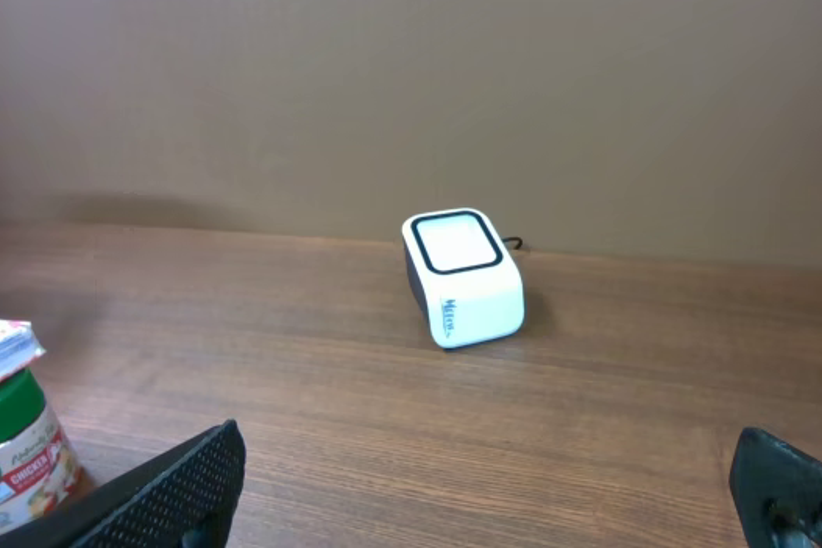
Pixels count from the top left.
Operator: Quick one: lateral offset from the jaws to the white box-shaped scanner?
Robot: 0.023 m to the left.
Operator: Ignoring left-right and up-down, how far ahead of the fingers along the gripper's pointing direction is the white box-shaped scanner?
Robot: 0.331 m.
